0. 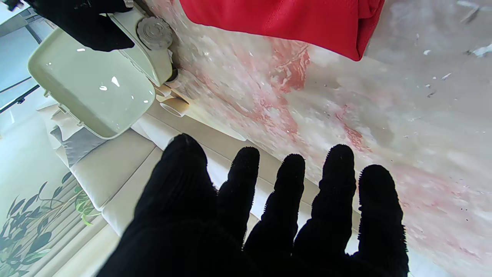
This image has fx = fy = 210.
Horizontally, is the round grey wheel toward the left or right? Left
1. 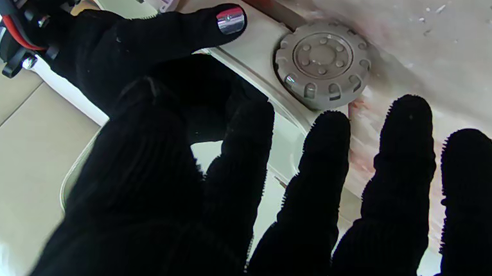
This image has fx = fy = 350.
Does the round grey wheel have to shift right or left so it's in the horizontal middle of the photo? Left
